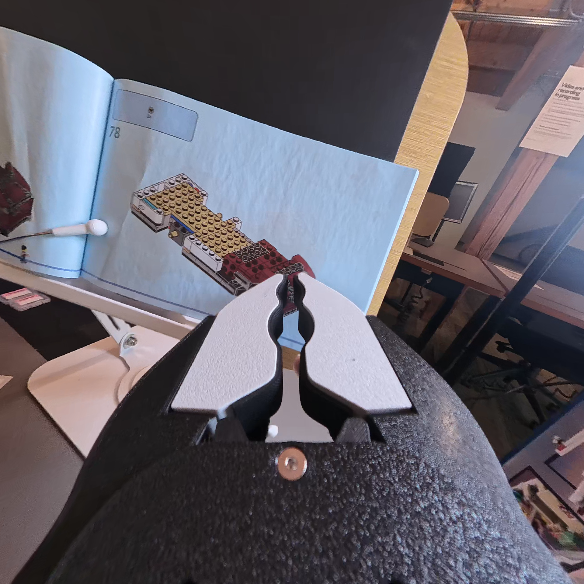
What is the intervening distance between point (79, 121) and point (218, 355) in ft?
0.551

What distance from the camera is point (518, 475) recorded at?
199 millimetres

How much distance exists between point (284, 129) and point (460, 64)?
10.3 cm

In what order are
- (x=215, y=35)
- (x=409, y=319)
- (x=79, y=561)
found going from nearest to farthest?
1. (x=79, y=561)
2. (x=215, y=35)
3. (x=409, y=319)

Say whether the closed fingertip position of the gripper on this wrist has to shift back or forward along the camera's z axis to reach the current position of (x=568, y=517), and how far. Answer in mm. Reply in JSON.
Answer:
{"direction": "forward", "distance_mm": 31}

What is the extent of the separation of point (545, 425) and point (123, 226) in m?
0.342

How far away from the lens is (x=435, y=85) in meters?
0.138

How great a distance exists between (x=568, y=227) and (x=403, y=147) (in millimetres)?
1134

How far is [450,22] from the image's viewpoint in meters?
0.133

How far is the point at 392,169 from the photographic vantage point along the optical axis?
0.465 ft

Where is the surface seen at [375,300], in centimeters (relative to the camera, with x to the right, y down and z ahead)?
(5.4, 0.6, 16.0)

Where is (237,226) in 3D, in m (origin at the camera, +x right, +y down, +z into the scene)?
(-0.034, -0.041, 0.152)

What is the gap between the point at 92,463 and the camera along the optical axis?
0.174 feet

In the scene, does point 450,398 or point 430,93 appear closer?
point 450,398

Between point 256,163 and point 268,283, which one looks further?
point 256,163

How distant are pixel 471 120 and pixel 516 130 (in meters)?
0.595

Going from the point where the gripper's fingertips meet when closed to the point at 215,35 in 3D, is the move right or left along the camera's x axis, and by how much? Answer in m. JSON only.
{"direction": "left", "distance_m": 0.043}

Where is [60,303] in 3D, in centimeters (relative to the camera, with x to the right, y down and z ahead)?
(-34.1, 1.6, 36.2)

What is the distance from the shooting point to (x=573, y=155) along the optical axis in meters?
2.675

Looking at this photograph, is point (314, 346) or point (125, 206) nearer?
point (314, 346)

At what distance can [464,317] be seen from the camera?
2.576 metres

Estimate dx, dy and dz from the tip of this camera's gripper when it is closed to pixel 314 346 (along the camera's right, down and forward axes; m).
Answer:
(0.008, 0.027, -0.062)

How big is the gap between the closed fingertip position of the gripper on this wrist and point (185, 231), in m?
0.073

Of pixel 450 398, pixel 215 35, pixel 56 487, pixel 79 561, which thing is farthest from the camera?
pixel 56 487

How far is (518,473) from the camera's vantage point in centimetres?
19.9

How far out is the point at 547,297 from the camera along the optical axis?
1196mm

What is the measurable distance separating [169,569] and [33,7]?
0.276 metres
